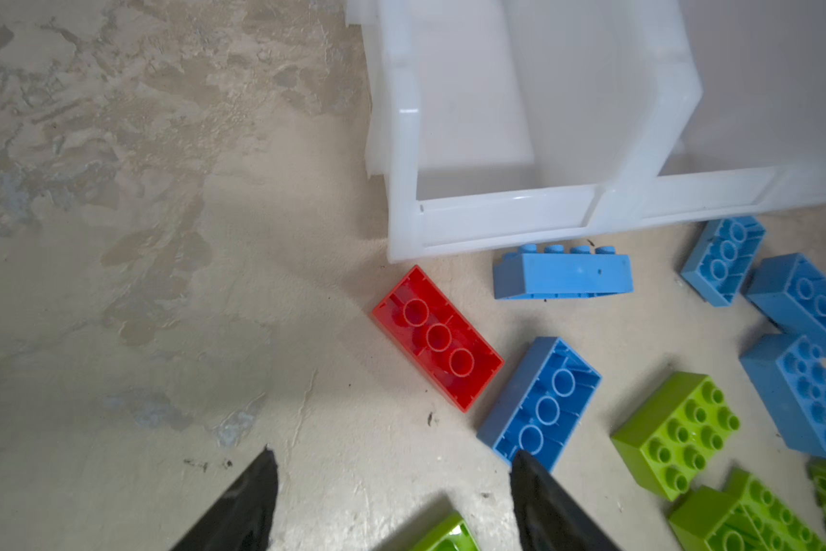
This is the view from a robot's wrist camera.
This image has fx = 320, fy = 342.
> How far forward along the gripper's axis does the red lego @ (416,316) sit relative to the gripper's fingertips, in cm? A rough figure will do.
Looks like 7 cm.
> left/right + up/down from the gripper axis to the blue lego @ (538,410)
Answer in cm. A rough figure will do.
It's 8 cm to the right and 5 cm down.
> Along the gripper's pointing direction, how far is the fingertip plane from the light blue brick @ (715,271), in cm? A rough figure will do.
13 cm more.
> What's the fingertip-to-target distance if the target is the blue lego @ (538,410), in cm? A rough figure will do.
About 11 cm.
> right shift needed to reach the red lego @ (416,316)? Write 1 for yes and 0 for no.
1
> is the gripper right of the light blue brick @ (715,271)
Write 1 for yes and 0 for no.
0
